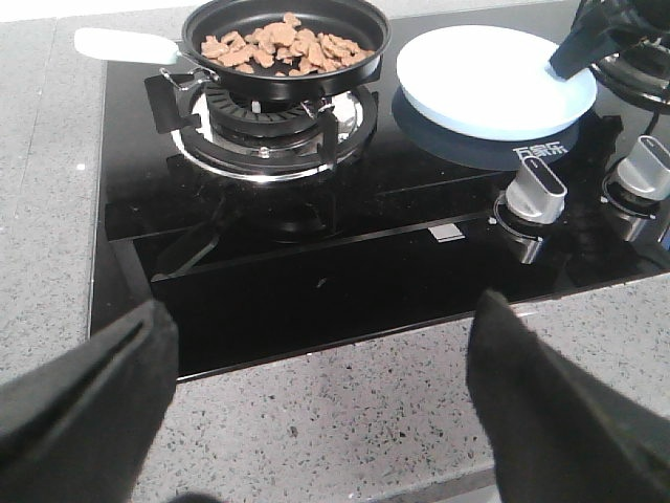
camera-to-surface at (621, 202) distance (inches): 15.7
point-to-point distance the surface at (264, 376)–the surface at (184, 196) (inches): 6.6
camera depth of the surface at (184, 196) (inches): 15.8
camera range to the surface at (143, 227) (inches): 14.9
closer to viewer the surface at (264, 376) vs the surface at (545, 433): surface at (545, 433)
